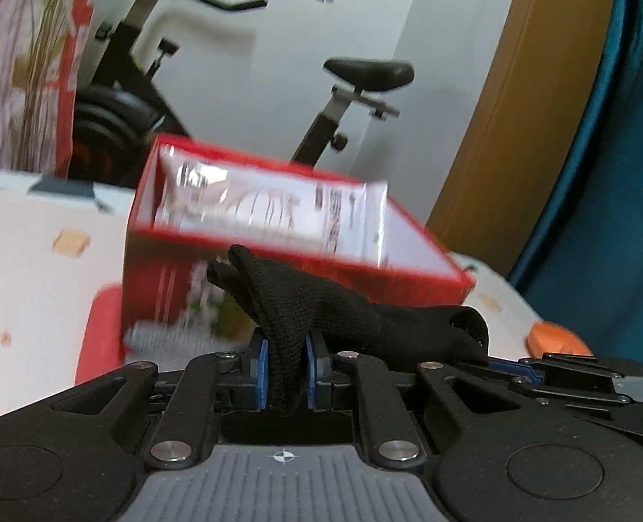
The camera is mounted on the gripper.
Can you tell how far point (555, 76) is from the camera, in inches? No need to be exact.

roughly 29 in

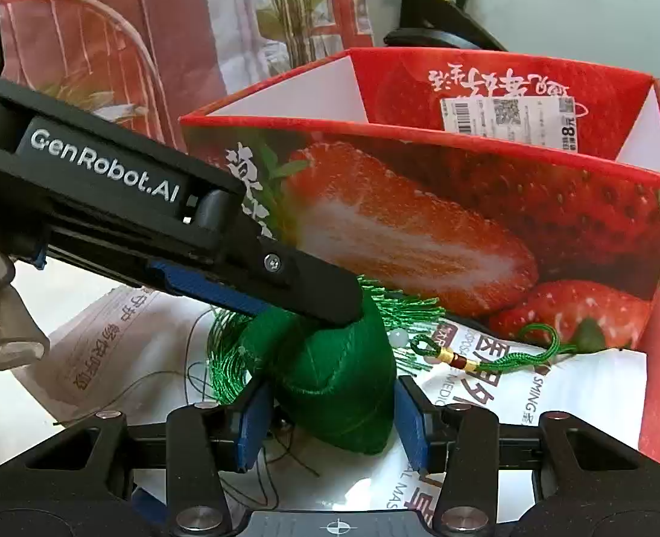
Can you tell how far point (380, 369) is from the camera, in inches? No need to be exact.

roughly 5 in

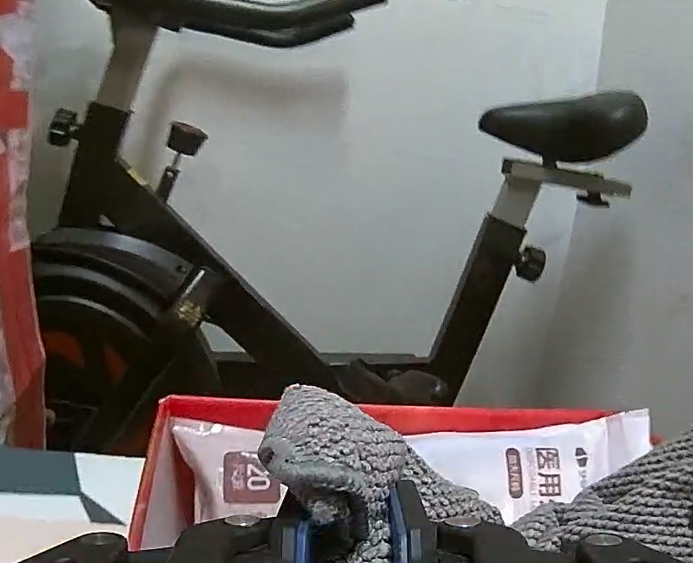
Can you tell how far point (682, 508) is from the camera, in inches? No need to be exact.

roughly 7 in

